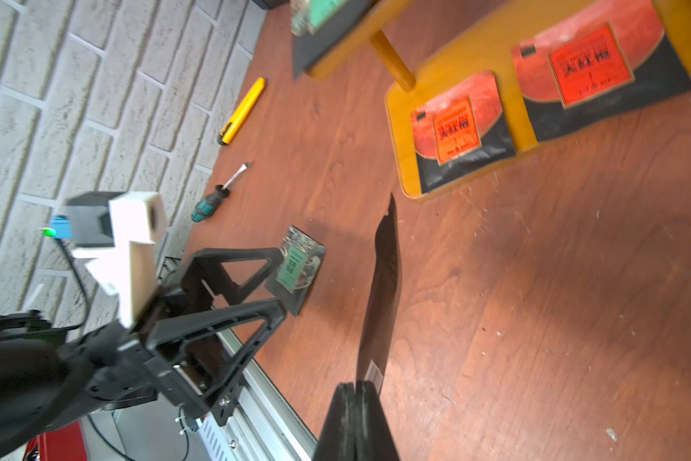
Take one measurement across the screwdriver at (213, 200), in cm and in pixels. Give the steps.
Real size ≈ 15.5 cm
Endpoints: (193, 221), (247, 166)
Size in the image = √((247 − 193)² + (221 − 166)²) = 77 px
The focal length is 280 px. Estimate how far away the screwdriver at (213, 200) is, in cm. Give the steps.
Distance from the camera = focal length × real size / size in the image = 280 × 15.5 / 77 = 56.4 cm
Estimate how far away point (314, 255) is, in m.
0.341
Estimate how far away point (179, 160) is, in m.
0.621
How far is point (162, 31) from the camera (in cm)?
53.7
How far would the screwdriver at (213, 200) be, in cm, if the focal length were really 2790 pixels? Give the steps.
Distance from the camera = focal length × real size / size in the image = 2790 × 15.5 / 77 = 561.6 cm
